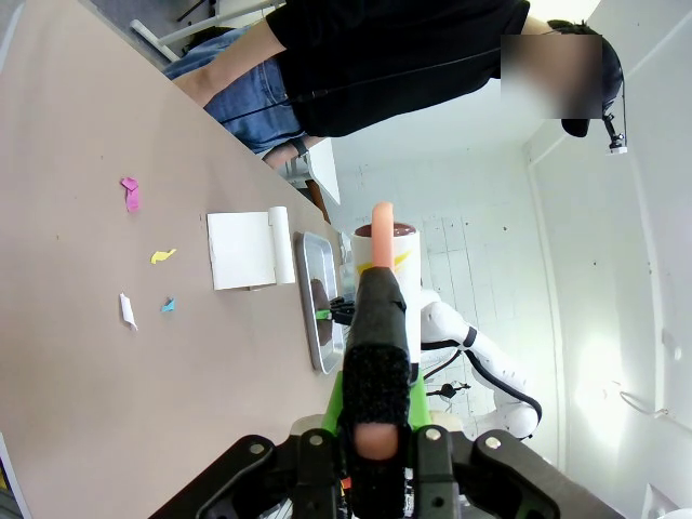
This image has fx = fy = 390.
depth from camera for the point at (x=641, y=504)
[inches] 72.7 inches
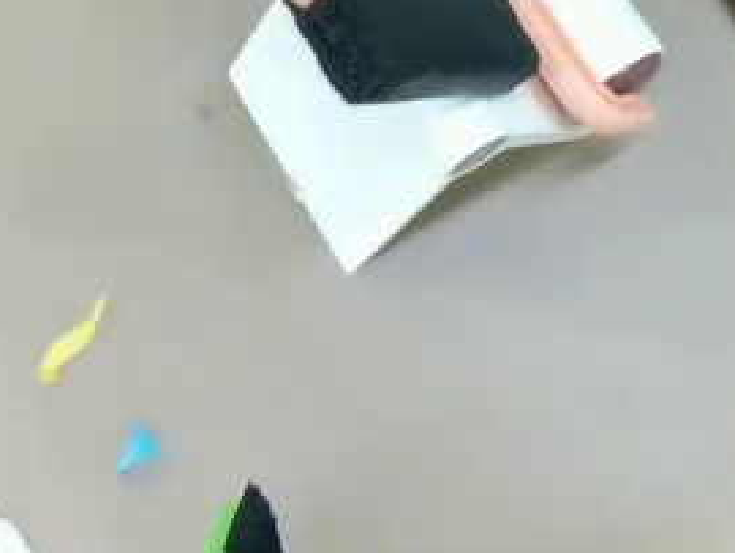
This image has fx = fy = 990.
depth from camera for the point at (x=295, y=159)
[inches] 15.6 inches
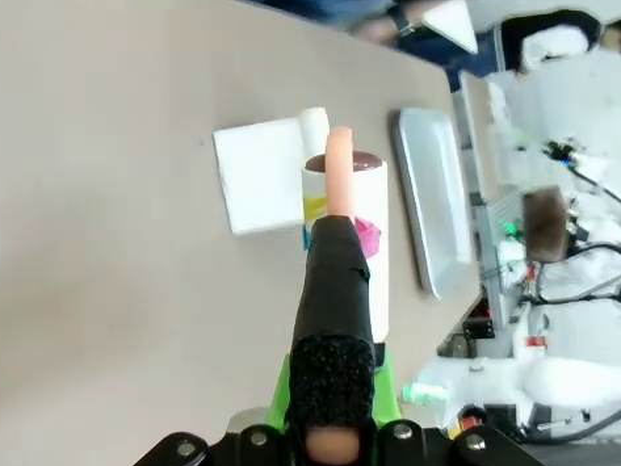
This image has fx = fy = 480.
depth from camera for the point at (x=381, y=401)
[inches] 4.5 inches
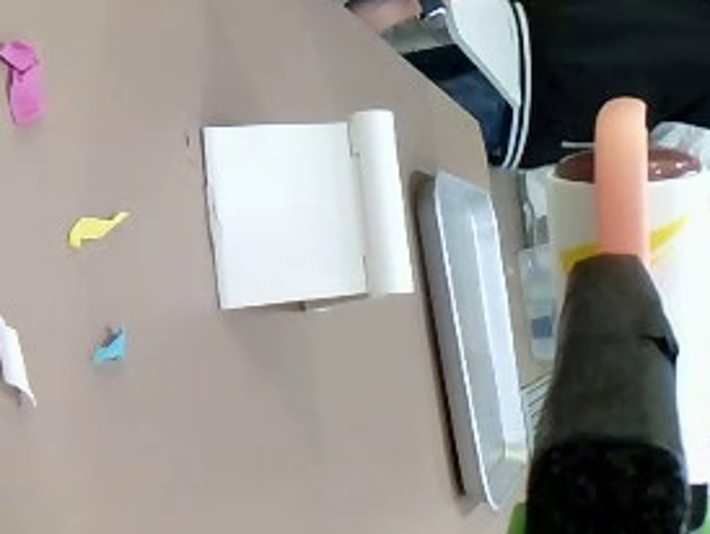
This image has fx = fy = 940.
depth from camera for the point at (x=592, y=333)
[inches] 4.9 inches
